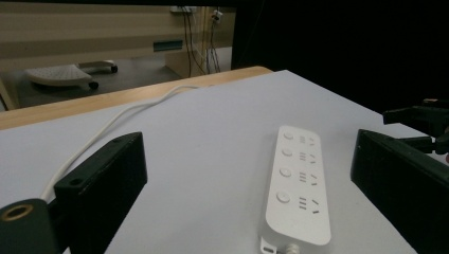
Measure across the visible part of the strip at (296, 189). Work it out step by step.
Actual span ≈ 6.6 cm
Endpoints: (269, 185), (325, 194)
Span in pixels = √((325 - 269)² + (194 - 185)²) = 57 px
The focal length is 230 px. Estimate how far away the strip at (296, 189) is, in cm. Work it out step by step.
Distance = focal length × actual span / span in pixels = 230 × 6.6 / 57 = 26.6 cm
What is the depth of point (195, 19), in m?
1.497
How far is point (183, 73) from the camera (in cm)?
190.6
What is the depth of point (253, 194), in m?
0.296
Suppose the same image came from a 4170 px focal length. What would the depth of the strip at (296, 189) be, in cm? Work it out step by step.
Distance = focal length × actual span / span in pixels = 4170 × 6.6 / 57 = 482.8 cm
